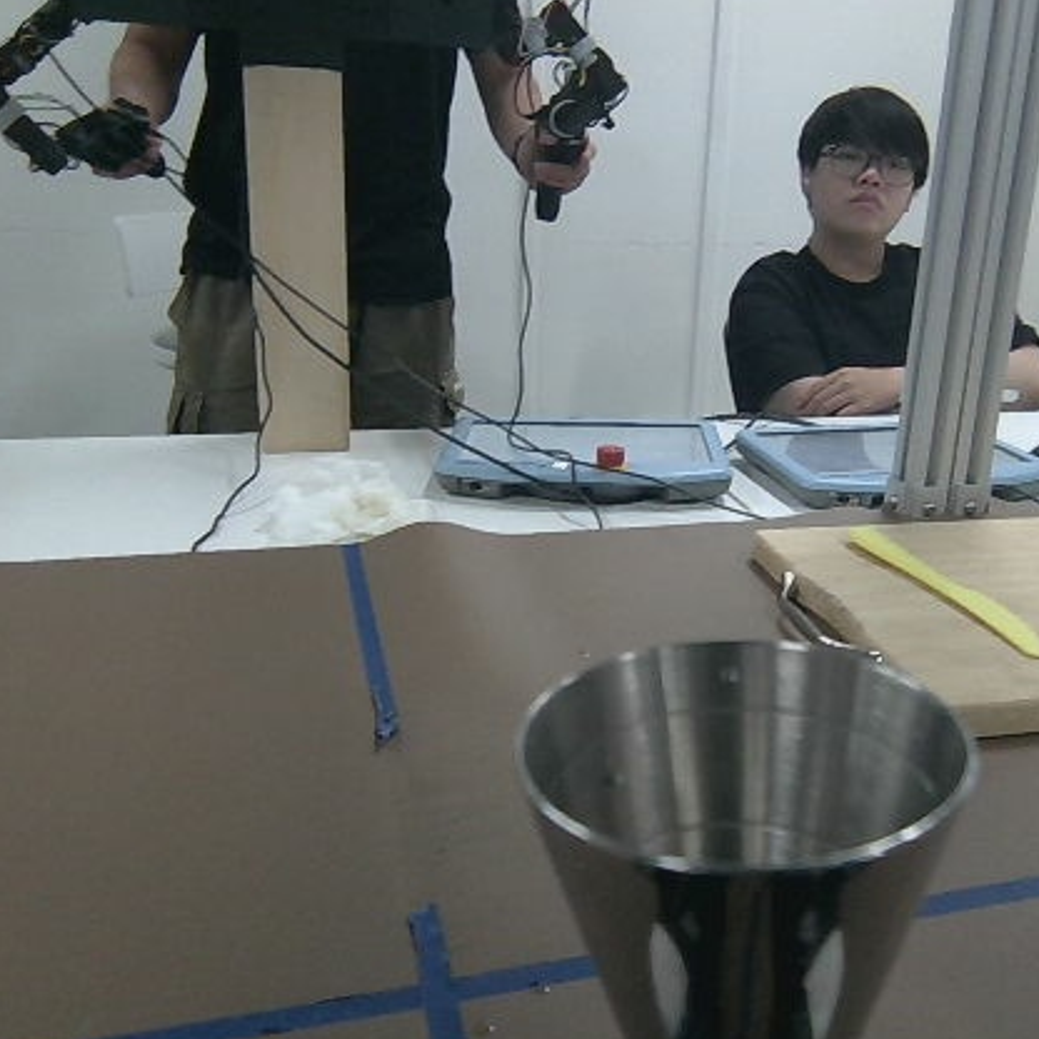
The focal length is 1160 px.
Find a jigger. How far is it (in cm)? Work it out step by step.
Position in the image: (730, 925)
Edge pixels: (560, 876), (927, 876)
Apparent span = 927 − 560 = 367 px
Actual span ≈ 5.6 cm
Depth = focal length × actual span / apparent span = 1160 × 5.6 / 367 = 17.7 cm
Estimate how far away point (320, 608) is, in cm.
61.4
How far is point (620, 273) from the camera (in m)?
2.639
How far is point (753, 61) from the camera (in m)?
2.579
